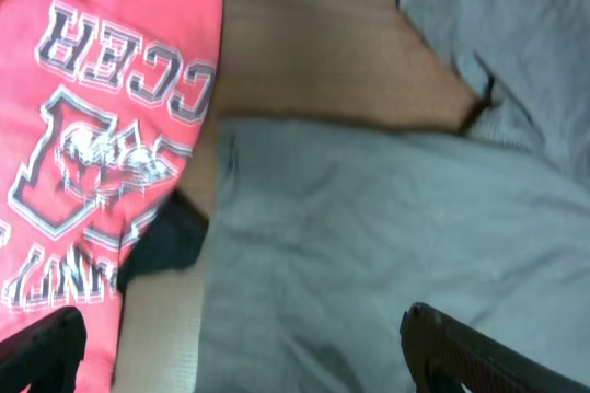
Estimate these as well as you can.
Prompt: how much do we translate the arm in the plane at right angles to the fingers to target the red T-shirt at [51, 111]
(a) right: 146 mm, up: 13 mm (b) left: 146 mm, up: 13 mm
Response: (b) left: 146 mm, up: 13 mm

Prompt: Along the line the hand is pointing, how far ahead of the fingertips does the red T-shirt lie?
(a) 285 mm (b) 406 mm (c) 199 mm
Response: (c) 199 mm

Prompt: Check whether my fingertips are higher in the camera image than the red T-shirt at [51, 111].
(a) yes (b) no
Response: (b) no

